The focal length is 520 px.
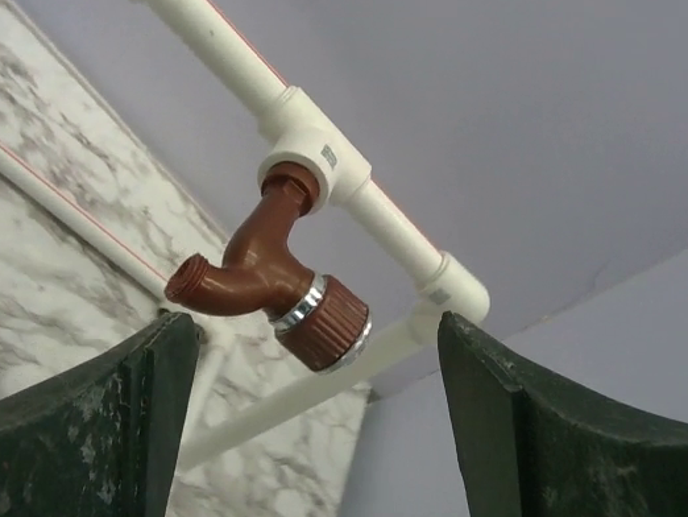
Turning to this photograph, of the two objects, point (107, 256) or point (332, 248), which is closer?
point (107, 256)

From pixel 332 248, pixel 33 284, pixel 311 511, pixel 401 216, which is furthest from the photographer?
pixel 332 248

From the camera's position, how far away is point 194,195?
78.8cm

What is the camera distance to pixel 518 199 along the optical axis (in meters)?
0.678

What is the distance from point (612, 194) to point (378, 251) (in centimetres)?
31.5

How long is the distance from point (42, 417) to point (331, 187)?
196mm

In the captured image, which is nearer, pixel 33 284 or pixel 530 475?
pixel 530 475

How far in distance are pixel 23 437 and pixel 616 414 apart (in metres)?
0.083

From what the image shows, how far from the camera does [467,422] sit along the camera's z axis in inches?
4.52

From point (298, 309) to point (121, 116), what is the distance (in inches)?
26.28

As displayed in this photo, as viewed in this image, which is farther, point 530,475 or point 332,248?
point 332,248

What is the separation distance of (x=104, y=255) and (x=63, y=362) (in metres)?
0.146

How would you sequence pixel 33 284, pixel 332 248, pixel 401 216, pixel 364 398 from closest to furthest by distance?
pixel 401 216 < pixel 33 284 < pixel 332 248 < pixel 364 398

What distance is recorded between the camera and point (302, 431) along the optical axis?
708 mm

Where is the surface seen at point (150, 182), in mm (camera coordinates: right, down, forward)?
(-276, -108, 730)

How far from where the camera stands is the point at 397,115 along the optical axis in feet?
2.164

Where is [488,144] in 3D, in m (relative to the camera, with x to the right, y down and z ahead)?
(0.182, -0.144, 0.652)

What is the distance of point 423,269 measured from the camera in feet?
1.004

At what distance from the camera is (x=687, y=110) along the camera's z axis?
583 millimetres

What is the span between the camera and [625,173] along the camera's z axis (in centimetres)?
63.1

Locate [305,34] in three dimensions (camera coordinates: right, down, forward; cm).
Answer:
(-4.8, -27.7, 63.6)

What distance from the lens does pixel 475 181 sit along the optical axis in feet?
2.228

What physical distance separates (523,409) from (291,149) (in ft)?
0.628
